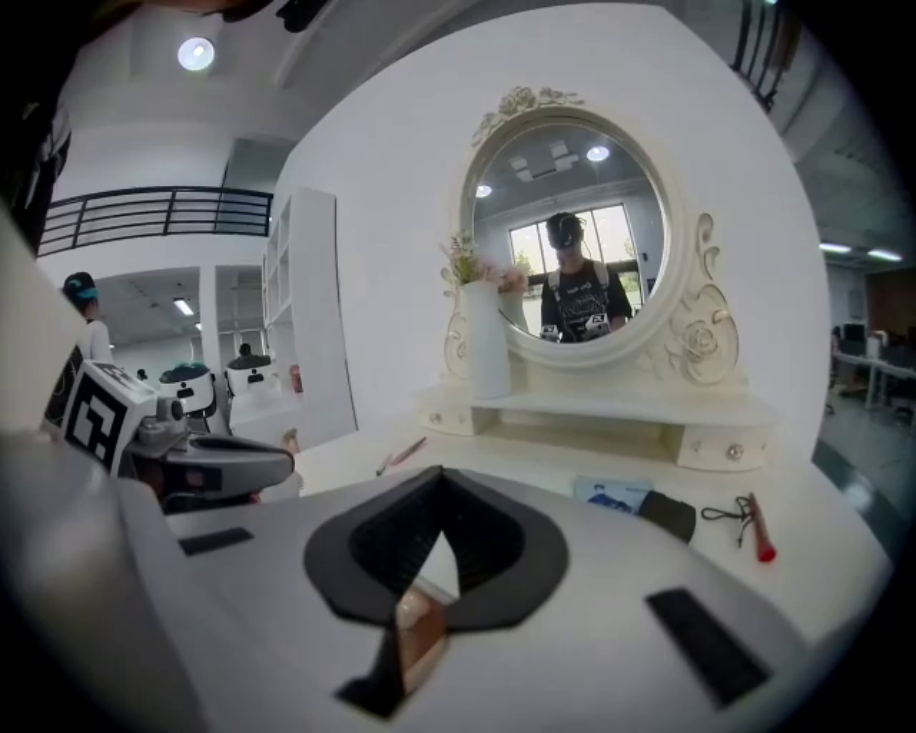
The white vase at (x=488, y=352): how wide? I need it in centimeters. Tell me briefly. The white vase at (x=488, y=352) is approximately 8 cm in width.
